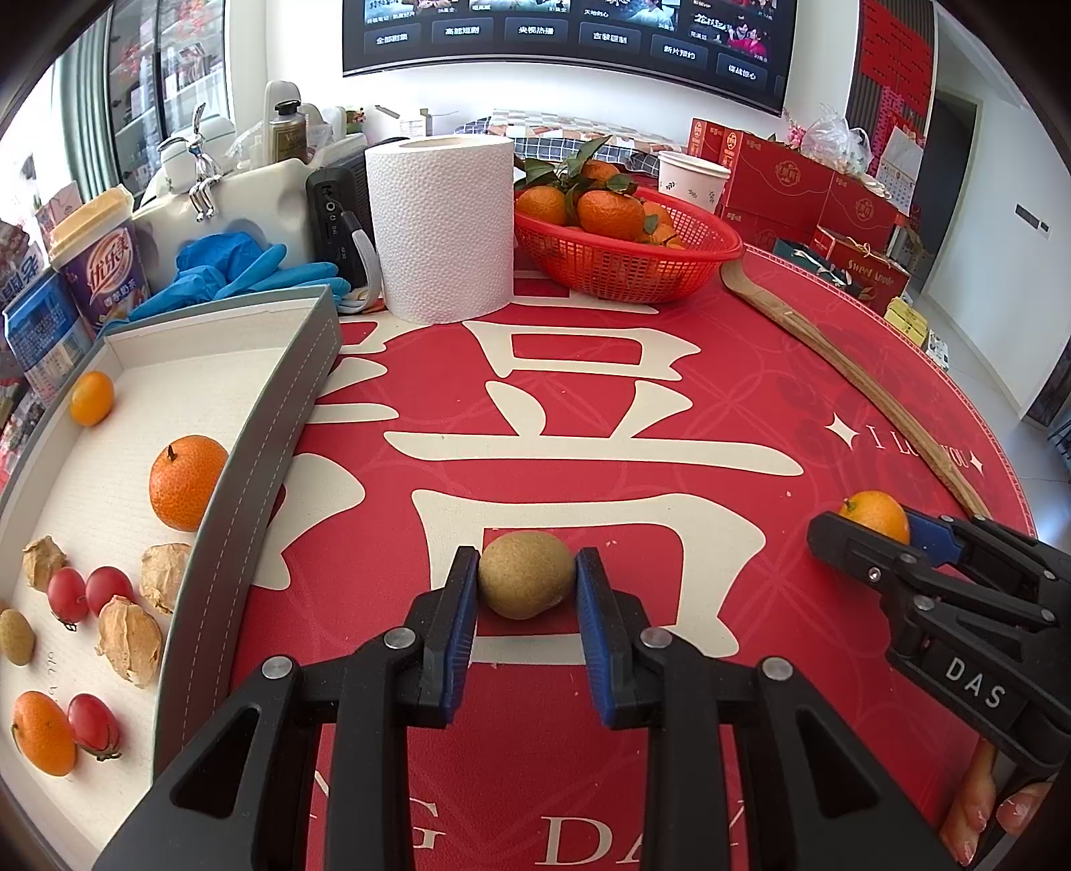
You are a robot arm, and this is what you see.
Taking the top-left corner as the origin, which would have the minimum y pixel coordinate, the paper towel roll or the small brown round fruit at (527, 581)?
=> the paper towel roll
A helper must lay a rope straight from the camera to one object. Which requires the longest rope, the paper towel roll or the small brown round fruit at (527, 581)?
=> the paper towel roll
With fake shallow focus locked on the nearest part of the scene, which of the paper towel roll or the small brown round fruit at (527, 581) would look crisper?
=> the small brown round fruit
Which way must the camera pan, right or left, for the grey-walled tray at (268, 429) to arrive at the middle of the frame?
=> left
